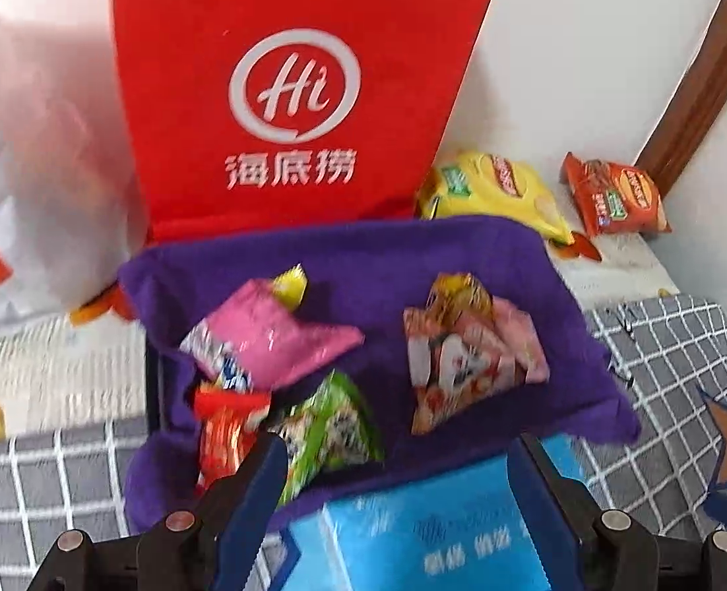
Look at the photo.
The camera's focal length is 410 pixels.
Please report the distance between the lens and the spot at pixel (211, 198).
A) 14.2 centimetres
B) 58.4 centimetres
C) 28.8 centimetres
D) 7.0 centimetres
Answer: C
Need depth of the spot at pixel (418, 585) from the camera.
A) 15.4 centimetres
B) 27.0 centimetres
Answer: A
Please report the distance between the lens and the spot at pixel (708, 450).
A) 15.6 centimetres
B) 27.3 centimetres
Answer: B
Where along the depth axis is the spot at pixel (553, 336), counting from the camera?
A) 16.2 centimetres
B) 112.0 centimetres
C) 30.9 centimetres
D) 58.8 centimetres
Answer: C
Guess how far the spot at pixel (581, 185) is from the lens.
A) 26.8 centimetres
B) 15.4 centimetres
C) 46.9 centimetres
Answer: C
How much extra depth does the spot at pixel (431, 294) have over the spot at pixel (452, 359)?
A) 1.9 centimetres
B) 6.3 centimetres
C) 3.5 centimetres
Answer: B
